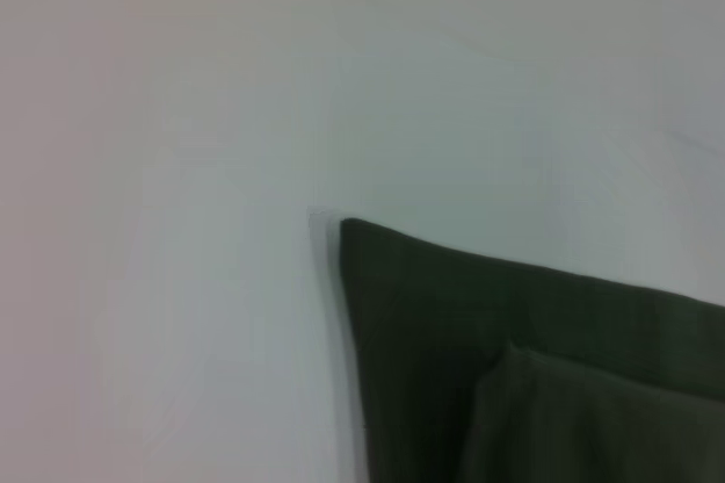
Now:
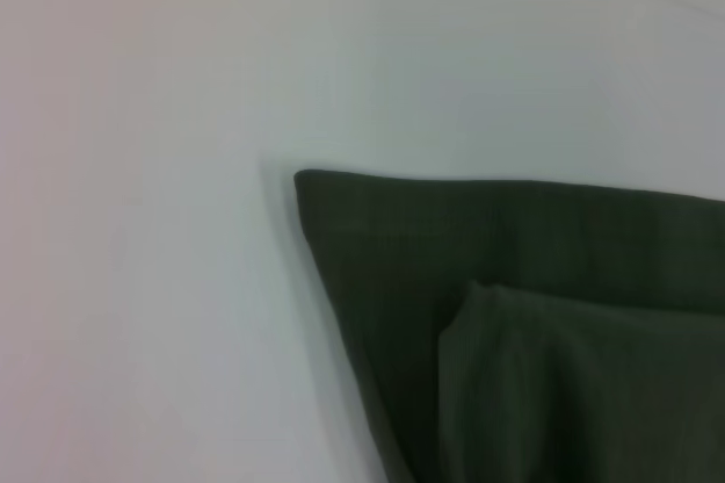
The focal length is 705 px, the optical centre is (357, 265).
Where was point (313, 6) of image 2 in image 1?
[354, 95]
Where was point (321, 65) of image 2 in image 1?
[359, 147]
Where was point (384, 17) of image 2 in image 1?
[414, 112]
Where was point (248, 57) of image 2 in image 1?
[296, 133]
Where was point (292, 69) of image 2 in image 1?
[333, 147]
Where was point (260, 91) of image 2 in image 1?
[304, 163]
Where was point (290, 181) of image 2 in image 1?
[326, 247]
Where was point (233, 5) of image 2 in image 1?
[285, 87]
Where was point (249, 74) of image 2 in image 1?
[296, 148]
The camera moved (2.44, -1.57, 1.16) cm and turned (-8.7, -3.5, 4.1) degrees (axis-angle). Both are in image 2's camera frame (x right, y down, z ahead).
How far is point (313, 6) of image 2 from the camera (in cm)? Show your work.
In image 1: (354, 95)
Lens distortion: small
Corrected for the turn = (354, 95) rotated by (8.7, 3.5, -4.1) degrees = (381, -25)
Shift in x = 381 - 313 = 68 px
Pixels from centre = 381 - 357 = 24 px
Depth = (focal length * move right - pixels from centre * move ahead) / shift = (705 * 2.44 - 24 * 1.16) / 68 = (1720.2 - 27.84) / 68 = 1692.36 / 68 = 24.9 cm
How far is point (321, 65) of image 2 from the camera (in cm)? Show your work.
In image 1: (359, 147)
Lens distortion: small
Corrected for the turn = (359, 147) rotated by (8.7, 3.5, -4.1) degrees = (390, 32)
Shift in x = 390 - 321 = 69 px
Pixels from centre = 390 - 357 = 33 px
Depth = (focal length * move right - pixels from centre * move ahead) / shift = (705 * 2.44 - 33 * 1.16) / 69 = (1720.2 - 38.28) / 69 = 1681.92 / 69 = 24.4 cm
